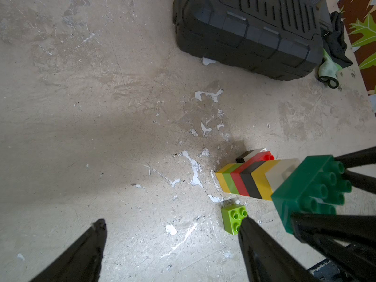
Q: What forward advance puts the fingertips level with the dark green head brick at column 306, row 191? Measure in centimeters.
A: 2.0 cm
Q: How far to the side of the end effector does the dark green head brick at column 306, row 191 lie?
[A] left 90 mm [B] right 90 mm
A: B
